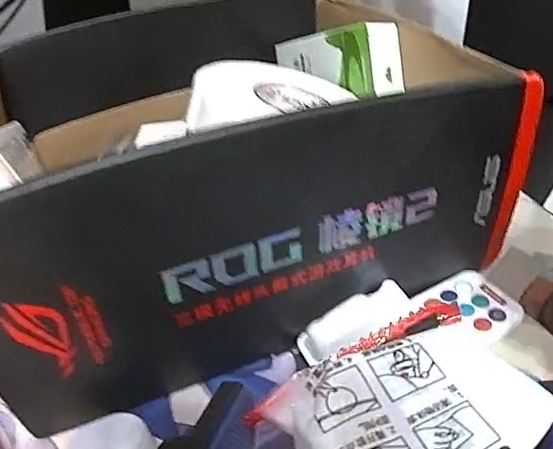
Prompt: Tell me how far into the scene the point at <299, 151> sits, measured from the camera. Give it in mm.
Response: 157mm

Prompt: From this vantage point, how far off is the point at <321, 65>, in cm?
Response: 30.3cm

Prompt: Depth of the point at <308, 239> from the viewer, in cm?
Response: 17.8cm

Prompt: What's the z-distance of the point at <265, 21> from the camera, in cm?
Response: 34.5cm

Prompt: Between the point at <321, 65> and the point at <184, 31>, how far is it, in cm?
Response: 10.1cm

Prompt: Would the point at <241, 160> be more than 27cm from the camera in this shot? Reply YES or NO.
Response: NO

